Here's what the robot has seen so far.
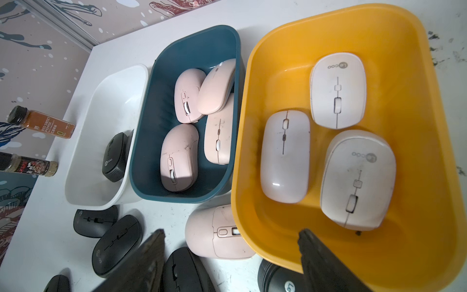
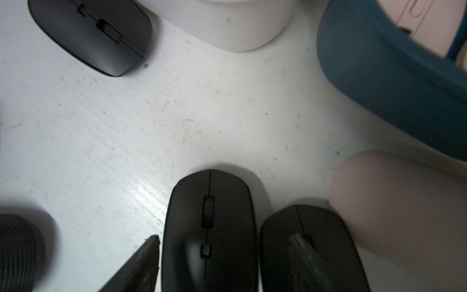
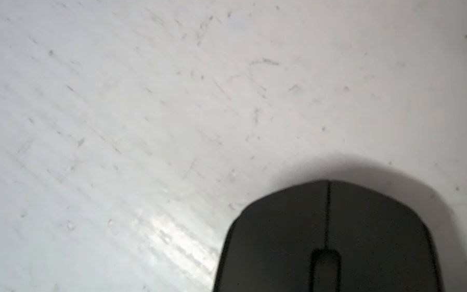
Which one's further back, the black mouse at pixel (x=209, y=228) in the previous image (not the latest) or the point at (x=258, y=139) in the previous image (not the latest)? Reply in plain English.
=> Probably the point at (x=258, y=139) in the previous image (not the latest).
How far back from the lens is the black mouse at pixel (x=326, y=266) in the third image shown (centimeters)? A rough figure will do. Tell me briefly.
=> About 8 centimetres from the camera.
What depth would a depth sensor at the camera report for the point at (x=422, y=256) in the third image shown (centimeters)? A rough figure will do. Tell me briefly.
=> Approximately 7 centimetres.
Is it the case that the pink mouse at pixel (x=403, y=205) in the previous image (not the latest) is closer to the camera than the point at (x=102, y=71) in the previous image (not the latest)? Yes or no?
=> Yes.
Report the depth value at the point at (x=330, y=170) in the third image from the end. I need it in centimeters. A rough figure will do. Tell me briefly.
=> Approximately 17 centimetres.
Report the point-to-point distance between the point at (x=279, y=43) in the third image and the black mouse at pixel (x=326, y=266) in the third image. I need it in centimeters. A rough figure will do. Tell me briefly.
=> Around 6 centimetres.
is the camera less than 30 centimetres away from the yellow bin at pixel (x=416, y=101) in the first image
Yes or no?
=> Yes.
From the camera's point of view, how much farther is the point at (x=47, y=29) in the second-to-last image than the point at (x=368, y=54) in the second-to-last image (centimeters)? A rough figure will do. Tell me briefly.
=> 3 centimetres more distance.
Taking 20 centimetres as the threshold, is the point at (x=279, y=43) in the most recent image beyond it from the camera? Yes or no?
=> No.
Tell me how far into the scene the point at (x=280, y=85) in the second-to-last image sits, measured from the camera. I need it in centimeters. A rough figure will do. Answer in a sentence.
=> Its depth is about 13 centimetres.
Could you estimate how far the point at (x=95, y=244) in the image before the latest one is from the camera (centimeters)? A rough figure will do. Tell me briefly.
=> Depth: 13 centimetres.
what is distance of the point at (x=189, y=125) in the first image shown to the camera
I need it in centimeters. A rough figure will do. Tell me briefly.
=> 28 centimetres or so.
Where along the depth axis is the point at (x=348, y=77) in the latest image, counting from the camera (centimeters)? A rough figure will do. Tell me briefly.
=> 10 centimetres.
